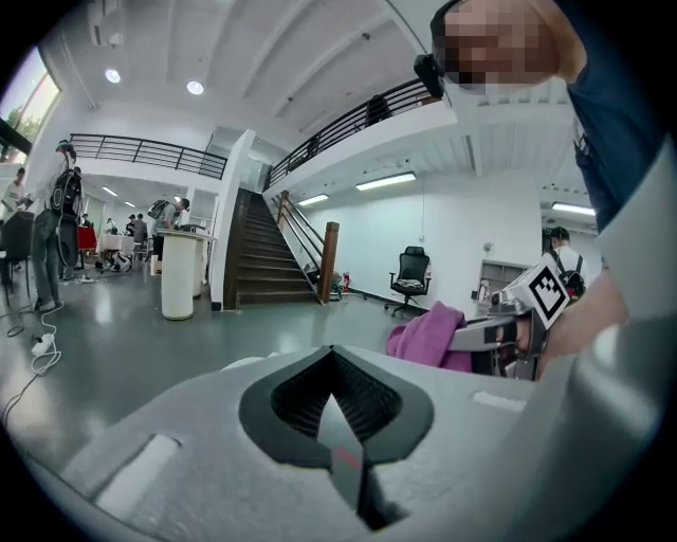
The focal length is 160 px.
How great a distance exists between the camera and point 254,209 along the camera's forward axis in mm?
3921

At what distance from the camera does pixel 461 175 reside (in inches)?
81.61

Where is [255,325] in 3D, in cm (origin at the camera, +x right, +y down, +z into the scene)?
(-73.8, 52.5, 134.4)

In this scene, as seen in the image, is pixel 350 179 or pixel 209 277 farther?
pixel 350 179

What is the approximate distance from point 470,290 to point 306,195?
4634 millimetres

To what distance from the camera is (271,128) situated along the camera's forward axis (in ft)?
15.215

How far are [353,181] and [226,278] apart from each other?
10.686 ft

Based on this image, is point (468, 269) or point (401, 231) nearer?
point (468, 269)

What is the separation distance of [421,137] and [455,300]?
237.4 centimetres

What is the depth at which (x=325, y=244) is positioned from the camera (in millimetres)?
2460

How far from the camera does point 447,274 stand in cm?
226.8

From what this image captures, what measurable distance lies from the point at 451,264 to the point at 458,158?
67.86 inches

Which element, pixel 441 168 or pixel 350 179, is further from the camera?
pixel 350 179

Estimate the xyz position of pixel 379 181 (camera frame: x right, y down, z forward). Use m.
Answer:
(0.778, -1.550, 2.579)

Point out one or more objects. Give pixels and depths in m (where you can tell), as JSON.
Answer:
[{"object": "staircase", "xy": [259, 259], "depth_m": 2.477}, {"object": "cloth", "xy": [428, 336]}]

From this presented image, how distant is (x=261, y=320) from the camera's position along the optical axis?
58.59 inches

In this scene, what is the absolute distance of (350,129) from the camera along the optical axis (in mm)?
2465

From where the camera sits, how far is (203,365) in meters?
0.667
